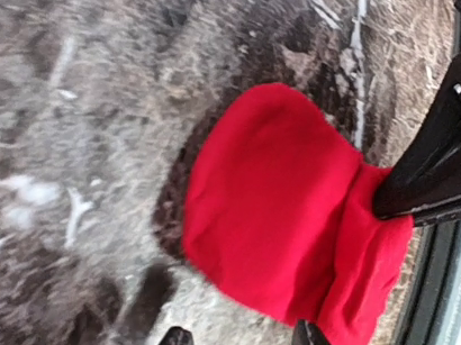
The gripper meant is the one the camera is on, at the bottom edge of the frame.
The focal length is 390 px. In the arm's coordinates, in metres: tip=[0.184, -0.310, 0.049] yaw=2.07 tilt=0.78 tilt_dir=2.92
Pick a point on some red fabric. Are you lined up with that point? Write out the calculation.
Red fabric: pixel (282, 230)
Going straight down, the gripper lands at: (178, 302)
Error right in the image: about 0.038 m
Error up in the image: about 0.023 m
Image right, in the arm's axes = (cos(yaw), sin(yaw)) = (cos(2.07), sin(2.07)) = (-0.479, 0.878)
Image up, in the arm's axes = (-sin(yaw), cos(yaw)) = (-0.878, -0.479)
Move = error right * image right + error up * image up = 0.038 * (-0.479, 0.878) + 0.023 * (-0.878, -0.479) = (-0.038, 0.022) m
Goal = tip + move = (0.184, -0.310) + (-0.038, 0.022) = (0.146, -0.288) m
Length of the move = sqrt((-0.038)^2 + 0.022^2) = 0.044 m
Lined up (within 0.02 m)? 0.044 >= 0.02, so no
